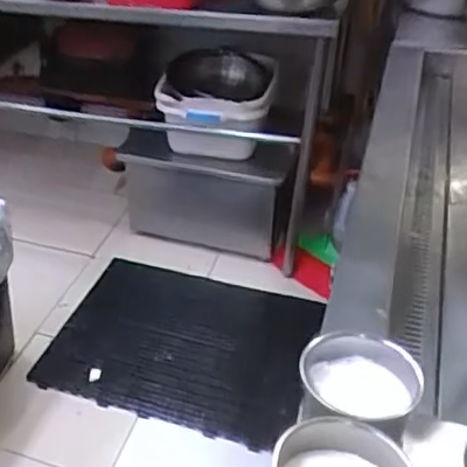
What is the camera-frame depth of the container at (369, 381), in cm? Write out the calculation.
Edges: (298, 362), (422, 390)
Physical size parallel to the image plane ≈ 13.4 cm
Apparent size = √((422 − 298)² + (390 − 362)²) = 127 px
Focal length ≈ 690 px
Distance from the camera = focal length × physical size ÷ apparent size = 690 × 13.4 ÷ 127 = 72.8 cm
